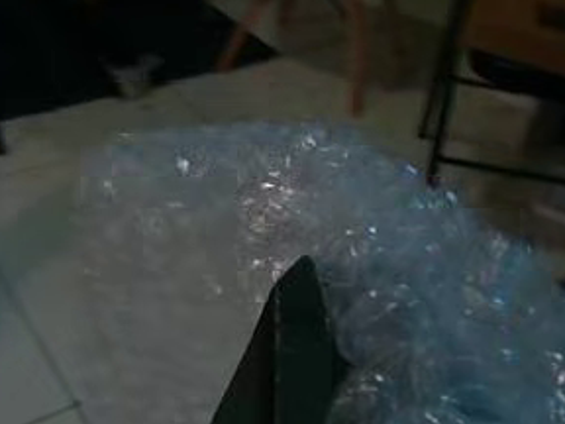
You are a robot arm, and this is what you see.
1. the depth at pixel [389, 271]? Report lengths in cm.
10.0 cm
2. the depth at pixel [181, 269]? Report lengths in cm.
12.8 cm
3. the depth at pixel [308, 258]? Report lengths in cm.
10.4 cm
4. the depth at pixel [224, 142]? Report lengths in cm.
13.5 cm
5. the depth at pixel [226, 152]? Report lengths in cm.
13.3 cm
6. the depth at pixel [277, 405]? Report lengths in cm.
7.8 cm
